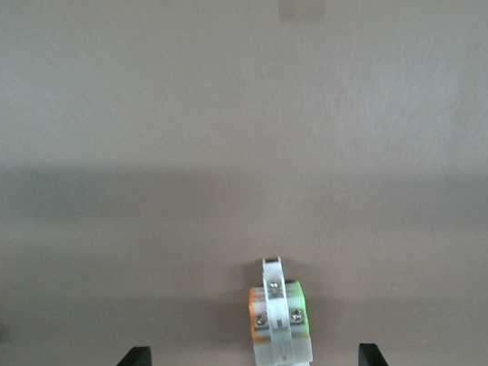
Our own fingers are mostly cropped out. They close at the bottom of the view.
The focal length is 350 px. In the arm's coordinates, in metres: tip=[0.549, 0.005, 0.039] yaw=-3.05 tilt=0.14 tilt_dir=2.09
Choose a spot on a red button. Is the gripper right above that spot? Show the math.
Red button: at (278, 336)
Spot straight below the gripper: (257, 337)
Offset right in the picture: about 0.011 m
Offset up in the picture: about 0.000 m
Picture right, in the arm's axes = (cos(yaw), sin(yaw)) = (cos(-3.05), sin(-3.05)) = (-0.996, -0.091)
Picture up, in the arm's axes = (-sin(yaw), cos(yaw)) = (0.091, -0.996)
Move = offset right * picture right + offset up * picture up = 0.011 * (-0.996, -0.091) + 0.000 * (0.091, -0.996) = (-0.011, -0.001) m
New position = tip + move = (0.549, 0.005) + (-0.011, -0.001) = (0.538, 0.004) m
Length of the move = sqrt((-0.011)^2 + (-0.001)^2) = 0.011 m
Lined up (within 0.02 m)? 0.011 < 0.02, so yes
